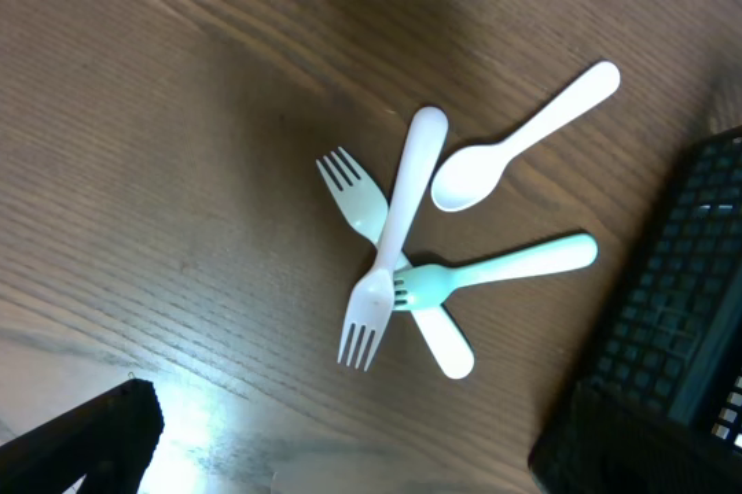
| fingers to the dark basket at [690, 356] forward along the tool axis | 10.8 centimetres |
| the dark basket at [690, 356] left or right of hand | Right |
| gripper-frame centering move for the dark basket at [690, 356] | Right 16.9 centimetres, then down 7.7 centimetres |
